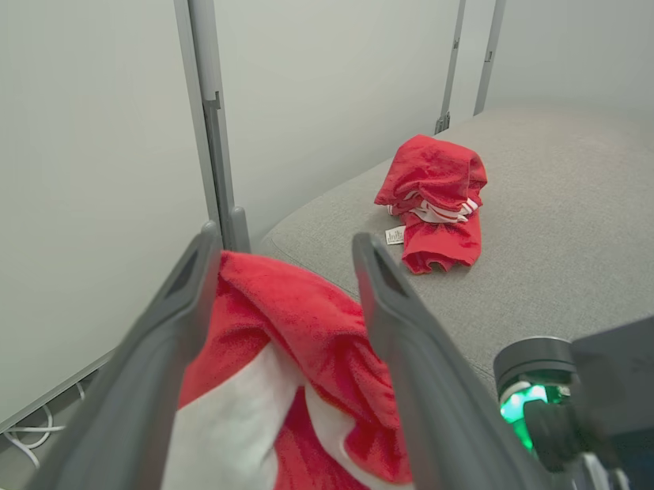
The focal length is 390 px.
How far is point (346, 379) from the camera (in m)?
0.11
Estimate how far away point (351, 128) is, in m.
1.10
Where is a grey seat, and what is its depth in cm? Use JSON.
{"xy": [602, 198], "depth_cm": 58.9}
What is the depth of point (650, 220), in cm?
54.5
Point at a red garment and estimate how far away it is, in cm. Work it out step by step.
Location: (436, 179)
Edge pixels: (423, 272), (435, 139)
Apparent span = sqrt((435 - 423)^2 + (272 - 139)^2) = 134 px
True span: about 16.9 cm
Distance = focal length * true span / apparent span = 390 * 16.9 / 134 = 49.2 cm
